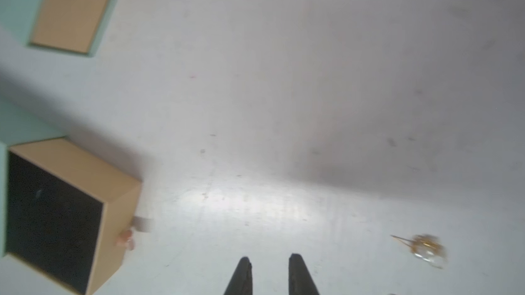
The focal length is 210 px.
Query: Advance the TCP 110 mm along its approach direction: would it remain short of the drawer near (50,210)? Yes or no?
Result: No
Query: How far laterally do the gripper fingers have to travel to be aligned with the drawer near (50,210)?
Result: Left: 150 mm
